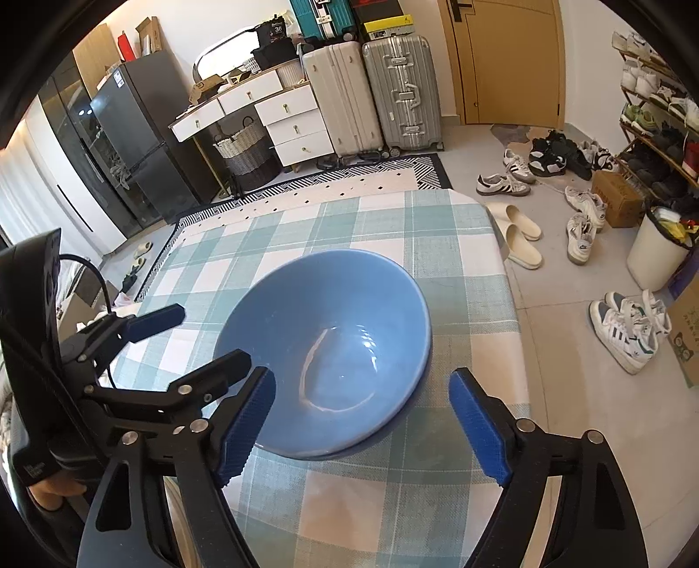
Query: How far is point column 575, row 220 from me, looking through this camera (cm)? Just the number.
Result: 71.9
Query: Tell me if point column 491, row 269 is nearer to the camera than 18 centimetres. Write 1 for yes and 0 for no.
Result: 0
Query: More than 300 centimetres between the camera and point column 178, row 194? Write 1 for yes and 0 for no.
Result: 0
Query: Estimate how far from the lens point column 410, row 460 is. Use cm. Just the number.
Result: 19.2
Query: distance point column 575, row 220 and point column 491, row 269
Use cm. Just the number.
Result: 81.4
Query: How far away from the viewer does point column 154, row 240 sit (cm)? Just the number.
Result: 165.0
